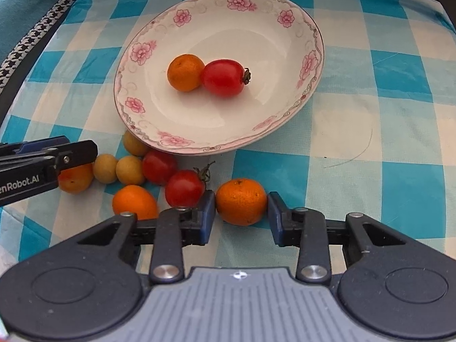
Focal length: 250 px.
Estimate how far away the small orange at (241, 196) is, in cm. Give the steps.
Real size ≈ 2.7 cm
Edges: (241, 178), (241, 225)
Apparent size = 225 - 178 = 47 px
Depth = focal length × real size / apparent size = 250 × 2.7 / 47 = 14.4 cm
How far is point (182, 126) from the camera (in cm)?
20.2
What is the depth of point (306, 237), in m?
0.075
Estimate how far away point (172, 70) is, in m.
0.201
